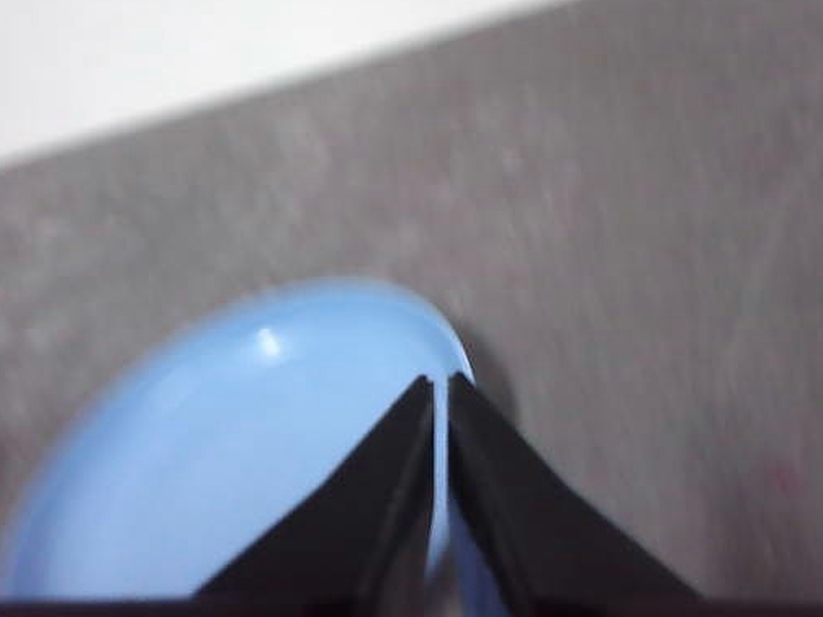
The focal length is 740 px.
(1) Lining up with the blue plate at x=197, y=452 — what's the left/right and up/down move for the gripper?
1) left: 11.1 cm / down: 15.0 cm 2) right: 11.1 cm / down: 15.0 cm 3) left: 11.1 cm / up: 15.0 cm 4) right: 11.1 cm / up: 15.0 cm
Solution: 1
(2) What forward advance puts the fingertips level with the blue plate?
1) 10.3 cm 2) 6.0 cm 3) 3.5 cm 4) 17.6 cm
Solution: 4
